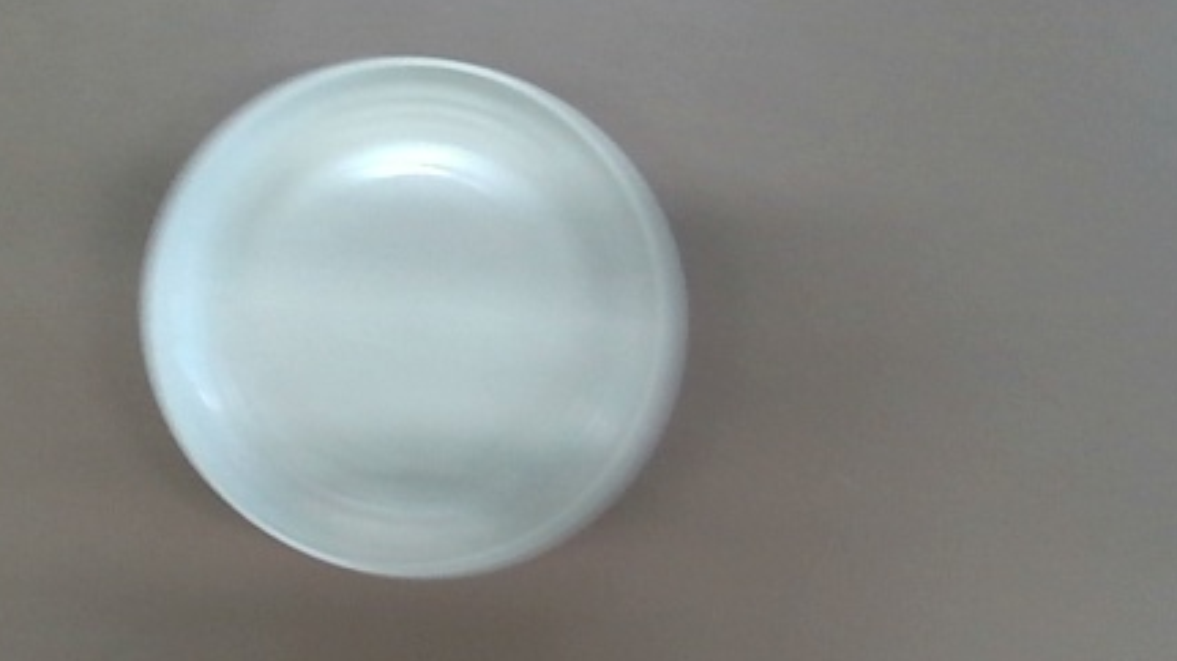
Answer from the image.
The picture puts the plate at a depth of 0.413 m.
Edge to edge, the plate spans 0.202 m.
